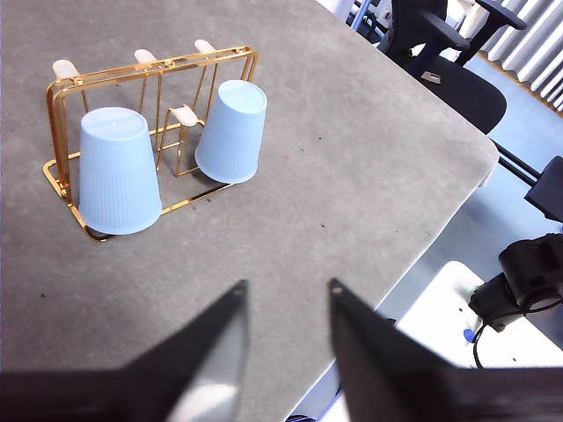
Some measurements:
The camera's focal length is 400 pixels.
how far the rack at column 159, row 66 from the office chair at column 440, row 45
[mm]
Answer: 1322 millimetres
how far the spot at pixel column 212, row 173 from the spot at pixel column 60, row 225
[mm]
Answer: 181 millimetres
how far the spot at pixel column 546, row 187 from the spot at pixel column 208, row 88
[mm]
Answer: 1365 millimetres
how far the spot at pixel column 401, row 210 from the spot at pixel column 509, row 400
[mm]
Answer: 599 millimetres
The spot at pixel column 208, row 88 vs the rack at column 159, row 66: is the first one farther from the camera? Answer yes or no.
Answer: Yes
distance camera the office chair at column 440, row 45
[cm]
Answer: 144.8 centimetres
